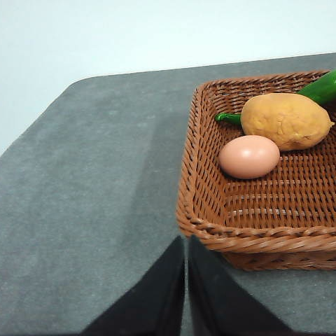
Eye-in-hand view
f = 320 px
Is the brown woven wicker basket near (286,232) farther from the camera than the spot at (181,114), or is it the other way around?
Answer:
the spot at (181,114)
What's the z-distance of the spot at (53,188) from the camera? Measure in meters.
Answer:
0.376 meters
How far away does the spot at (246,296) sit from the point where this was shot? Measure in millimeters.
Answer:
79 millimeters
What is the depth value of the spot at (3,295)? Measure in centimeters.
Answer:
25.9 centimeters
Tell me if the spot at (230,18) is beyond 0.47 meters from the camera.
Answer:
yes
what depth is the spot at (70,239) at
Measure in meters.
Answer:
0.302 meters
